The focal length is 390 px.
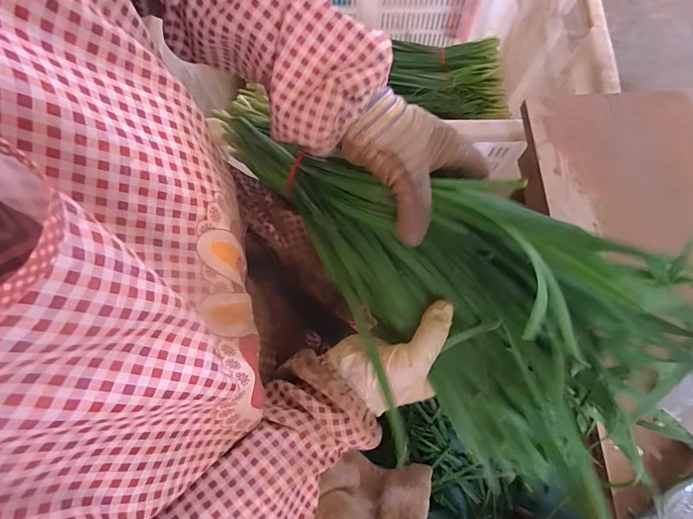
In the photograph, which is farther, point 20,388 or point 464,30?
point 464,30

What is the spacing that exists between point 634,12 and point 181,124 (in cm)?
129.2

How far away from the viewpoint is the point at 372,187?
32.2cm

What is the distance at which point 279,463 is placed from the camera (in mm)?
250

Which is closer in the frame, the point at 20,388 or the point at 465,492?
the point at 20,388

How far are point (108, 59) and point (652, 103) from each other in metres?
0.555

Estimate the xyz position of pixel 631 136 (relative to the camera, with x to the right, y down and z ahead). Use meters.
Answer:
(0.333, -0.141, 0.455)

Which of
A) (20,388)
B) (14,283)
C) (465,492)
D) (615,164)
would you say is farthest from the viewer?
(465,492)

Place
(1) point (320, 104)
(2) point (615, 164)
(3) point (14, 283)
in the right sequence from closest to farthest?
1. (3) point (14, 283)
2. (1) point (320, 104)
3. (2) point (615, 164)

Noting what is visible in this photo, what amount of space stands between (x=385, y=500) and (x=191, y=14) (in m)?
0.456

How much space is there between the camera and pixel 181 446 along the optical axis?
217mm

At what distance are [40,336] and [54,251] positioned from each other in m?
0.029

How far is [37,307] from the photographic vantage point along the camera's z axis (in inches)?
4.80

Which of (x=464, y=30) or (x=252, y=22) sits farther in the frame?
(x=464, y=30)

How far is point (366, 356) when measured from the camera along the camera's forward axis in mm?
299

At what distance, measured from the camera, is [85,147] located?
17.5 centimetres

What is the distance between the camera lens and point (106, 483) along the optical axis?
0.607 feet

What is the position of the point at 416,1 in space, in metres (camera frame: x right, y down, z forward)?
(0.147, -0.528, 0.847)

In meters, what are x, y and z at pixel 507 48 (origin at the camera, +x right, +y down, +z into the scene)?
(0.344, -0.442, 0.852)

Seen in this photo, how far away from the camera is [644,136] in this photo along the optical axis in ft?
1.491

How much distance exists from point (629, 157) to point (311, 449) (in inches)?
18.70

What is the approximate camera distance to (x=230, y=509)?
0.231 m

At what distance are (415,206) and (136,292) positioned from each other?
0.624 ft
